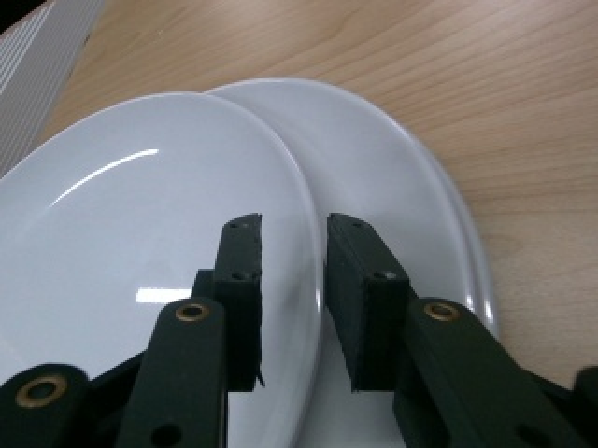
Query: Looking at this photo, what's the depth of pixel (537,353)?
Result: Its depth is about 10.3 cm.
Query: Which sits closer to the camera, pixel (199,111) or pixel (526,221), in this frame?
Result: Pixel (526,221) sits closer.
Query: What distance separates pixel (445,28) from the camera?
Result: Roughly 16.8 cm.
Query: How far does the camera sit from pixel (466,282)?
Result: Roughly 10.6 cm from the viewpoint.
